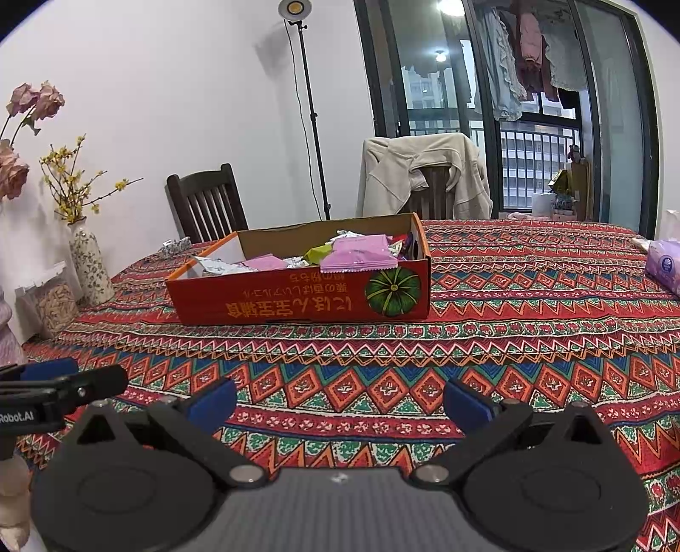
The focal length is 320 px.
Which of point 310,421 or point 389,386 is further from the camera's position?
point 389,386

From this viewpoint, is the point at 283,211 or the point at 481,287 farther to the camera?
the point at 283,211

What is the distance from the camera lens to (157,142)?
829 mm

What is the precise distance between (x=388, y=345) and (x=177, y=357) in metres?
0.24

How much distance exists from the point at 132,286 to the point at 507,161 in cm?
394.7

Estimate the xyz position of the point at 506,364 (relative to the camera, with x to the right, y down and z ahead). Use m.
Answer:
(0.148, 0.052, 0.253)

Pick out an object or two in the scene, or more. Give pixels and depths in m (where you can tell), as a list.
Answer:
- shallow red cardboard box [298, 297]: 0.348 m
- clear jar [53, 303]
- floral vase [89, 267]: 0.512 m
- pink packet [359, 252]: 0.321 m
- tissue pack [663, 265]

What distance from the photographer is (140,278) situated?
0.66m

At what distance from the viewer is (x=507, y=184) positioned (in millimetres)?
3284

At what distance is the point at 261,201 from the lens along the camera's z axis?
159.4 centimetres

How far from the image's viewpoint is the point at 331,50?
1.49 meters

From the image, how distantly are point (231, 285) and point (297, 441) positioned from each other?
0.680 ft

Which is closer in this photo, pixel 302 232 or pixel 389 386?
pixel 389 386

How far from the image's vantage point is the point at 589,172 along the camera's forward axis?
102.18 inches

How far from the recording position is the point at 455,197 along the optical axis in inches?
44.99

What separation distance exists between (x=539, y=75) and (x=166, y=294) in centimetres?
354.7

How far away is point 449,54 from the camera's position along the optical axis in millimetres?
1521

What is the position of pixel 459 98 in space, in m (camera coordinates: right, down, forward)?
(0.788, -1.391, 1.667)
